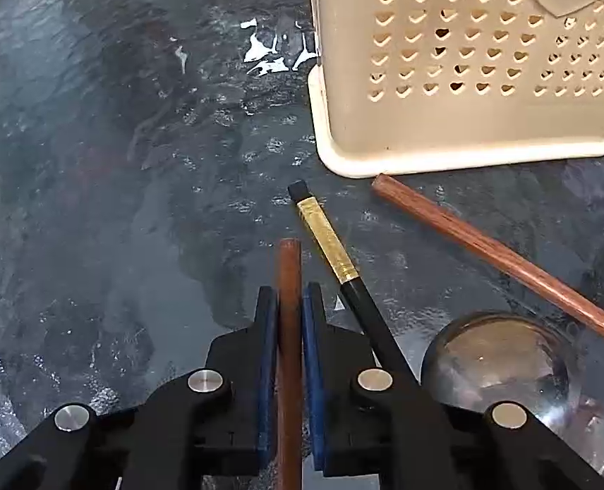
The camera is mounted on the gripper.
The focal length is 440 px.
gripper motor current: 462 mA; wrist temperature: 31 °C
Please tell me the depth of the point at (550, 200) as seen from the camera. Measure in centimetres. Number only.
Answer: 14.9
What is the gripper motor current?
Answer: 462 mA
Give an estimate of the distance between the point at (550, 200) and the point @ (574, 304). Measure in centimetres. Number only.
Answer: 4.6
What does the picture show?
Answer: A robot gripper holding a brown wooden stick above a dark surface, with other sticks, a shiny metal object and a cream basket nearby.
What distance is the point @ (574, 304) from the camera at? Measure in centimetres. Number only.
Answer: 12.3
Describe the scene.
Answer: A black gripper with blue-lined fingers holds a brown wooden stick over a dark, shiny surface. Another brown stick lies to the right, near a black stick with a gold band and a shiny rounded metal object. A cream plastic basket with small holes sits at the top right.
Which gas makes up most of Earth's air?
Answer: Nitrogen
